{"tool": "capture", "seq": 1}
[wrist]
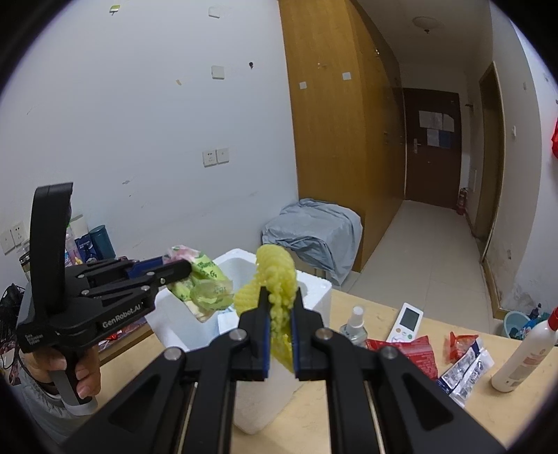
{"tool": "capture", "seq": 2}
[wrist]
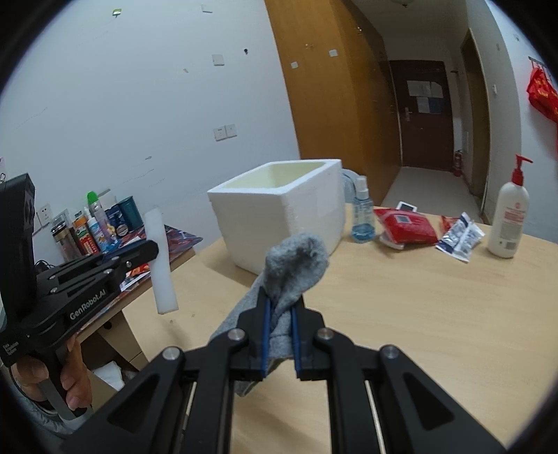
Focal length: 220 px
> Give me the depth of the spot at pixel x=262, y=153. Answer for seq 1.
137 centimeters
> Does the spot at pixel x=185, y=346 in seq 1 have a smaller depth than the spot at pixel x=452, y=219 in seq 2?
yes
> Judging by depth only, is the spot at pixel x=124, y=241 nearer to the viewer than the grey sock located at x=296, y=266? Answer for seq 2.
no
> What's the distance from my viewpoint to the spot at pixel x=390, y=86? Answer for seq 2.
246 centimeters
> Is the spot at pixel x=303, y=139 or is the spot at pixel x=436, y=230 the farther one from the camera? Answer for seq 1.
the spot at pixel x=436, y=230
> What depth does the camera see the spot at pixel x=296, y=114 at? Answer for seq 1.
147 centimeters
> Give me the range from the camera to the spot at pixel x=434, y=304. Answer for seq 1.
122 centimeters
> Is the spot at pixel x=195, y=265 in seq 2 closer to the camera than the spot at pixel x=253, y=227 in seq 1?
yes
